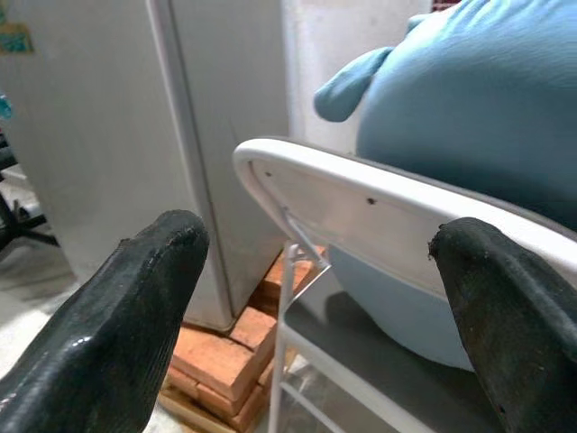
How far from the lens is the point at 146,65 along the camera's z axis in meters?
0.495

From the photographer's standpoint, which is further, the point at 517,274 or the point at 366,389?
the point at 366,389

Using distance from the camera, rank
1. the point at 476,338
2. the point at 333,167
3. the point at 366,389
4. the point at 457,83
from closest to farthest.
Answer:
the point at 476,338, the point at 457,83, the point at 333,167, the point at 366,389

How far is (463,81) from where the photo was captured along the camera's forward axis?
218 mm

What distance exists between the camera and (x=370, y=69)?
28.6 cm

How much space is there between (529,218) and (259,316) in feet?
2.306

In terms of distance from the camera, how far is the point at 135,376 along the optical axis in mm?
65

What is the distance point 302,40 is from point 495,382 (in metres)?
0.843

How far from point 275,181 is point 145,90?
26.7cm

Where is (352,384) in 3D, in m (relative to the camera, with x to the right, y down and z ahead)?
(0.091, 0.237, 0.502)

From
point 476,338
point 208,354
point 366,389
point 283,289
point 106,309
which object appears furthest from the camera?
point 208,354

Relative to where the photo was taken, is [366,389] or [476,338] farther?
[366,389]

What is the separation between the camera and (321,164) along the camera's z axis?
0.970 feet

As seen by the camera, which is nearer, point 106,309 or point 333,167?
point 106,309

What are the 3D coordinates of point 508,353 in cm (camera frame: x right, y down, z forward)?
(4.3, 2.7, 7.0)

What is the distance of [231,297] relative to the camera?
2.562 ft

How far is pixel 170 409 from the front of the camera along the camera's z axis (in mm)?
841

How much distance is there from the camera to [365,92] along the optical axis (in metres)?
0.292

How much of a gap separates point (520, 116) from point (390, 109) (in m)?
0.084

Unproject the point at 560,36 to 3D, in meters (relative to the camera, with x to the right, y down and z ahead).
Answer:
(0.136, -0.088, 0.180)

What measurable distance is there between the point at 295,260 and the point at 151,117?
310 millimetres

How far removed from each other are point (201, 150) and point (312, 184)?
31.5 cm

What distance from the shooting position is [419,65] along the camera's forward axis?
0.234 metres
